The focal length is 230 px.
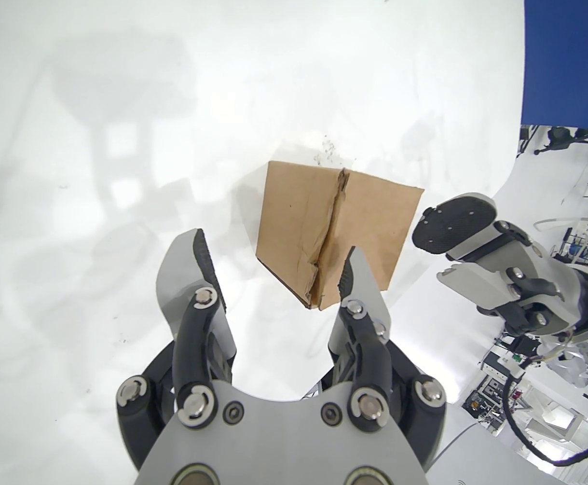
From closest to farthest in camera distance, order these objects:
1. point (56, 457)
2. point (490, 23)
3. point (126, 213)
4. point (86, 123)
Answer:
point (86, 123)
point (126, 213)
point (56, 457)
point (490, 23)

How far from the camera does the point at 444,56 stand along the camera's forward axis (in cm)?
24.3

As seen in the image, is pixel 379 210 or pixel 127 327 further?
pixel 127 327

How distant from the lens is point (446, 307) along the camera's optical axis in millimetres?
2769

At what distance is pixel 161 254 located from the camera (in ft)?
0.52

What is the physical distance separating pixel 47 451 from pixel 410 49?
48.6 centimetres

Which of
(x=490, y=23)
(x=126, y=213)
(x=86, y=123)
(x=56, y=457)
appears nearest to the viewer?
(x=86, y=123)

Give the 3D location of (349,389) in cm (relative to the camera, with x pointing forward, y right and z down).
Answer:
(6.0, 1.5, 3.9)

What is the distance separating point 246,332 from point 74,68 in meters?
0.23

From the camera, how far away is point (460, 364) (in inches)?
171.51

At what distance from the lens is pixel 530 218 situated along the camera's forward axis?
10.310ft

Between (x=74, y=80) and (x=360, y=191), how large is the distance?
6.00 inches

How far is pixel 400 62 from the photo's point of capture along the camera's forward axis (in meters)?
0.21

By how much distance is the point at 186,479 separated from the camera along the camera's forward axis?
0.04 metres

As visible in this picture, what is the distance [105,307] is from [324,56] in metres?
0.24

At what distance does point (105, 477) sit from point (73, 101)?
13.26 inches

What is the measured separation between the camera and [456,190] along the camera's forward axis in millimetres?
356

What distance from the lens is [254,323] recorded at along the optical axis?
23.0 cm

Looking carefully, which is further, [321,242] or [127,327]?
[127,327]

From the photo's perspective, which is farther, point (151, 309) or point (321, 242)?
point (151, 309)

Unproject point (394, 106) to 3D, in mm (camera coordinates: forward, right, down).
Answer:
(228, 97, -132)

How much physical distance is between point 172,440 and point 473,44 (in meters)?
0.42

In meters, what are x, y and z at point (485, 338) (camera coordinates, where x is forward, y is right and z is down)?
(4.510, 3.823, 1.907)
